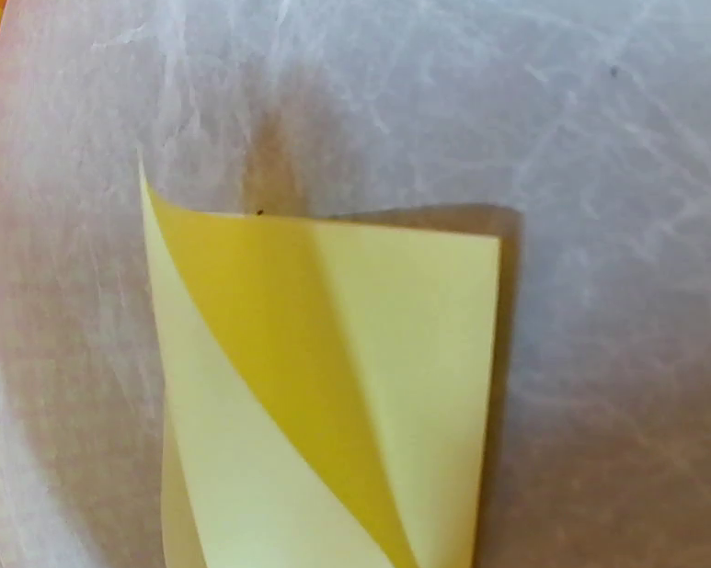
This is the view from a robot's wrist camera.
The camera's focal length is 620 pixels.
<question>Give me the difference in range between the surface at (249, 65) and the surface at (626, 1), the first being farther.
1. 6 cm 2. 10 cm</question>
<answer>1</answer>
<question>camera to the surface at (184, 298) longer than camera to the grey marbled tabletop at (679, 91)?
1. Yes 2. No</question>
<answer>1</answer>
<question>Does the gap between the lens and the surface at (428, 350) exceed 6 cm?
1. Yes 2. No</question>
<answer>1</answer>
